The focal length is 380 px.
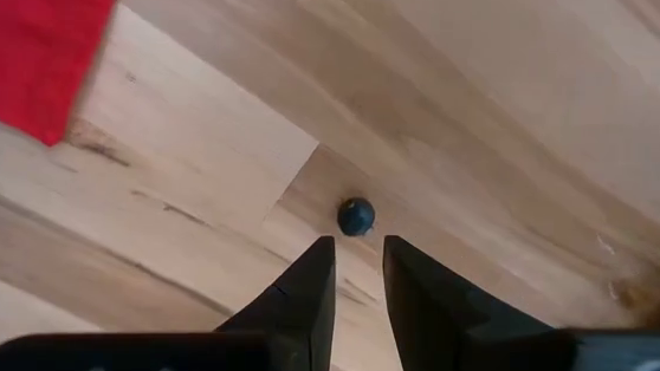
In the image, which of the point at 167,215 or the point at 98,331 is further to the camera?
the point at 98,331

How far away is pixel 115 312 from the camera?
17.5 centimetres

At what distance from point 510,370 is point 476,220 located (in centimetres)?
12.3

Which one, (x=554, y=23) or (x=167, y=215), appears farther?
(x=167, y=215)

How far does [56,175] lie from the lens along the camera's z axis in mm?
150

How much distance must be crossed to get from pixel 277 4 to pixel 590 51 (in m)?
0.113

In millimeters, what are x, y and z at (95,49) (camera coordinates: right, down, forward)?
(-82, -47, 131)

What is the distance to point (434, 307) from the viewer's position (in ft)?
0.223

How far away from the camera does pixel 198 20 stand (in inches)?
5.15

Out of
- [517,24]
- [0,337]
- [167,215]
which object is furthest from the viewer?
[0,337]

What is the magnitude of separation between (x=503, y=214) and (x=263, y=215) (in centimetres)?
10.1

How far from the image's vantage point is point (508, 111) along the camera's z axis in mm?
145

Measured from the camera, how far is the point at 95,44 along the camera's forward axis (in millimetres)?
130

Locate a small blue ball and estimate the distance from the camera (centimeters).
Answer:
[355,216], 14.7 centimeters

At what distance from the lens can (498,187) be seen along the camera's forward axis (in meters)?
0.157

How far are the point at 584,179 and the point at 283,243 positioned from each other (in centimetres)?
12.7

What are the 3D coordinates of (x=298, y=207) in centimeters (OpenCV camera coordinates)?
(-1.3, 0.9, 15.8)

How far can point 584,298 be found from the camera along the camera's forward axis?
0.585 ft
